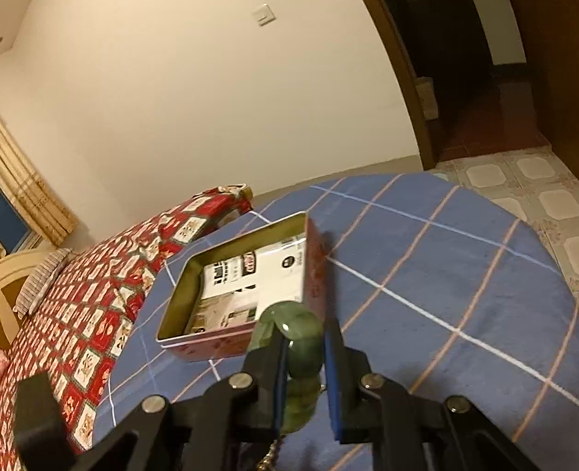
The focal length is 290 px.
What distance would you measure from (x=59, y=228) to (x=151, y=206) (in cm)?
81.0

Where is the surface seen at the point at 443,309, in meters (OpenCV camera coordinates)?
(0.126, 0.059, 0.202)

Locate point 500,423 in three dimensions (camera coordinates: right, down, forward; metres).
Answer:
(0.134, 0.117, 0.112)

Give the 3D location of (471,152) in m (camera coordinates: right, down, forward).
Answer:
(0.983, -0.472, 1.275)

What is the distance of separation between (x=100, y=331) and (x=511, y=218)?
69.2cm

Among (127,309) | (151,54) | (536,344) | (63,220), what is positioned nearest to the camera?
(536,344)

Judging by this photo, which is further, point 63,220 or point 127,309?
point 63,220

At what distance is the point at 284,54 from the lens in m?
1.14

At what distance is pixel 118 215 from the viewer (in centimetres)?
220.3

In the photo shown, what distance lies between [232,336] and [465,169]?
139.7 cm

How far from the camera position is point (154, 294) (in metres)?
0.45

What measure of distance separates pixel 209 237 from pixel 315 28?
1.09 m

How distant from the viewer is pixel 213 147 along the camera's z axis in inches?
62.04

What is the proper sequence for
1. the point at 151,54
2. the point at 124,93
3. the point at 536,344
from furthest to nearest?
the point at 124,93
the point at 151,54
the point at 536,344

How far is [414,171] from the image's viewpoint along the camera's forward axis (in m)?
1.38

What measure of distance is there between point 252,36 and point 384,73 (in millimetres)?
637

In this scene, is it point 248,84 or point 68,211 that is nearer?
point 248,84

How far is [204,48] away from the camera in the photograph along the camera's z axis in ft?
3.86

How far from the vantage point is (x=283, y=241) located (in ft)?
1.22

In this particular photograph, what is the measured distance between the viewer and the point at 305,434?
7.17 inches

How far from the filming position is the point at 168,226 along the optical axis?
675 mm

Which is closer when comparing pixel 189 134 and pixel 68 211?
pixel 189 134

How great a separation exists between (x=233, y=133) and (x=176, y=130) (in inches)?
15.21
